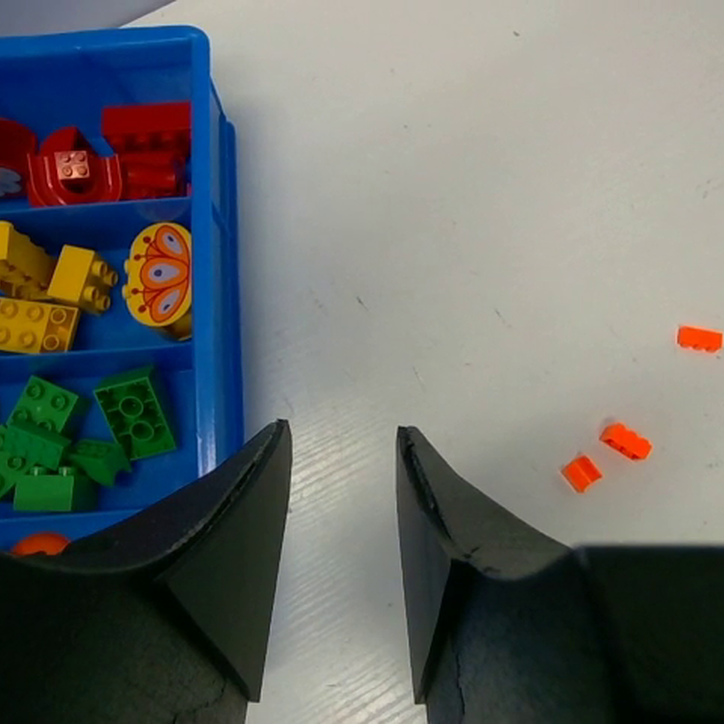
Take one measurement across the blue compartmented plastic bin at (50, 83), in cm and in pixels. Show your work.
Physical size ≈ 27.5 cm
Edges: (63, 35), (63, 533)
Size in the image = 533 - 35 = 498 px
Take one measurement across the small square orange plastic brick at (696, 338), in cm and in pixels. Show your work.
Physical size ≈ 2.8 cm
Edges: (677, 335), (723, 343)
Size in the image = √((723 - 677)² + (343 - 335)²) = 47 px
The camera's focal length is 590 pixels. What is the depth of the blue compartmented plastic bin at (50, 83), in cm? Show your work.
Distance from the camera = focal length · physical size / size in the image = 590 · 27.5 / 498 = 32.6 cm
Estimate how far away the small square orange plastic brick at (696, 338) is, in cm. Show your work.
Distance from the camera = focal length · physical size / size in the image = 590 · 2.8 / 47 = 35.1 cm
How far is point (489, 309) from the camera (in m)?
0.370
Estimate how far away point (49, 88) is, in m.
0.341
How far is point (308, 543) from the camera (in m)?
0.343
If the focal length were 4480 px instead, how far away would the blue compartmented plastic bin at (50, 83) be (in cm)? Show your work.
Distance from the camera = focal length · physical size / size in the image = 4480 · 27.5 / 498 = 247.4 cm
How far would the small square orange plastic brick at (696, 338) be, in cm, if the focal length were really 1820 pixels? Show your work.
Distance from the camera = focal length · physical size / size in the image = 1820 · 2.8 / 47 = 108.4 cm
